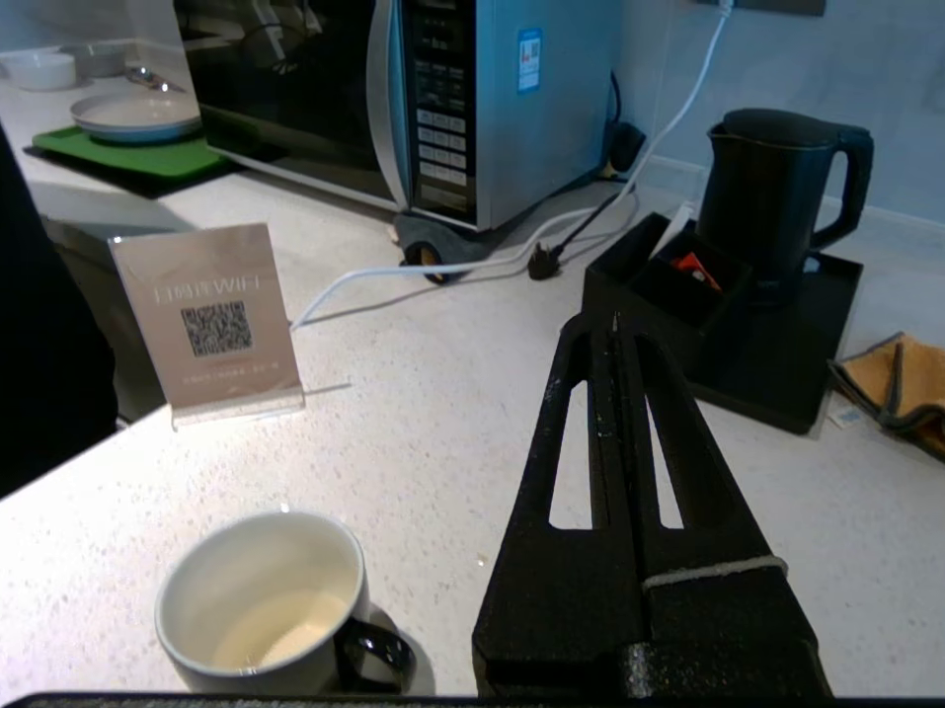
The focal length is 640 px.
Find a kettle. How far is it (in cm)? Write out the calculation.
Pixel: (774, 146)
Edge pixels: (771, 301), (794, 114)
Size in the image = √((794 - 771)² + (301 - 114)²) = 188 px
True size ≈ 19.4 cm
Depth = focal length × true size / size in the image = 640 × 19.4 / 188 = 66.0 cm
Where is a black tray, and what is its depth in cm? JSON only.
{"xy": [752, 349], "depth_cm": 64.4}
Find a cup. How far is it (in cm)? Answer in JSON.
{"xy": [261, 613], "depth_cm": 33.0}
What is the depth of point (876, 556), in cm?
45.6
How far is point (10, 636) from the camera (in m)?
0.358
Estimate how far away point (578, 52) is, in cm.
80.4
